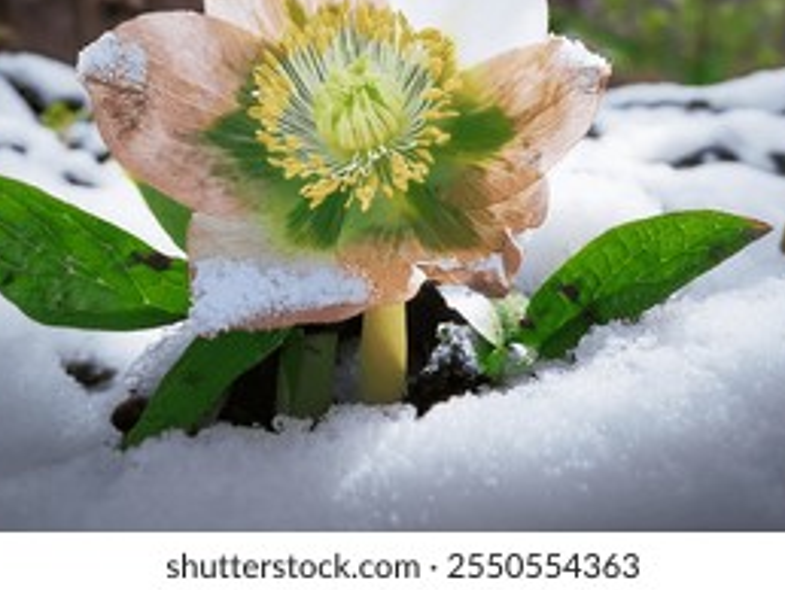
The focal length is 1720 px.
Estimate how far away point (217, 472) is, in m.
0.222
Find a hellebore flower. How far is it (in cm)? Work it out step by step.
Position in the image: (348, 117)
Edges: (117, 153), (603, 74)
Size in the image = √((603 − 117)² + (153 − 74)²) = 492 px
Actual size ≈ 6.5 cm
Depth = focal length × actual size ÷ size in the image = 1720 × 6.5 ÷ 492 = 22.7 cm
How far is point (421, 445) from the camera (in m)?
0.219
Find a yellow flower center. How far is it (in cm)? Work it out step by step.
Position in the image: (354, 104)
Edges: (269, 153), (454, 47)
Size in the image = √((454 − 269)² + (153 − 47)²) = 213 px
Actual size ≈ 2.8 cm
Depth = focal length × actual size ÷ size in the image = 1720 × 2.8 ÷ 213 = 22.6 cm
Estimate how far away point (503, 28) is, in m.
0.229
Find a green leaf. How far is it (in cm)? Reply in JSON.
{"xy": [56, 253], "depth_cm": 23.7}
